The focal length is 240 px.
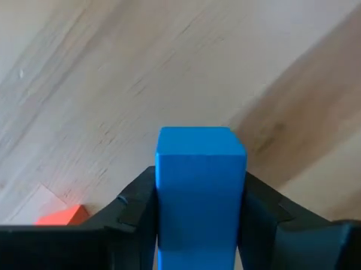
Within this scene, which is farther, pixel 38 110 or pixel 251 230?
pixel 38 110

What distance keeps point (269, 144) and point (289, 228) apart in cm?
6.2

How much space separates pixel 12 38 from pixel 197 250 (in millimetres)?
119

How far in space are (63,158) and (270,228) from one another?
0.103 m

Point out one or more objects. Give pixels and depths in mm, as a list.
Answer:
- blue block [200,183]: 79 mm

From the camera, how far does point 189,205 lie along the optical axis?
3.19 inches

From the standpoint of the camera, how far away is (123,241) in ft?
0.156

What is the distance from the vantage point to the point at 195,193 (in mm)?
80

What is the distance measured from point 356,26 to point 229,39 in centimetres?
5.1

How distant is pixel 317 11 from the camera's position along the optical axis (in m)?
0.099

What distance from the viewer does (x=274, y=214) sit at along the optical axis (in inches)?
2.62

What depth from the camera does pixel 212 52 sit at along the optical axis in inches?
4.13

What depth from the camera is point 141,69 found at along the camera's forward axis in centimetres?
10.8

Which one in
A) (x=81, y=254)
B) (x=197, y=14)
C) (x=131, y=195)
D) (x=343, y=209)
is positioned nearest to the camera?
(x=81, y=254)

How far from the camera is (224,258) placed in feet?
0.290

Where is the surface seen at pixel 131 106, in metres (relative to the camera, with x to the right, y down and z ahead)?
(-0.023, -0.013, 0.113)

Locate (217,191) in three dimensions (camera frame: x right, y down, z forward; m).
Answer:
(0.012, 0.019, 0.080)

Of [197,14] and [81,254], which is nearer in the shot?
[81,254]
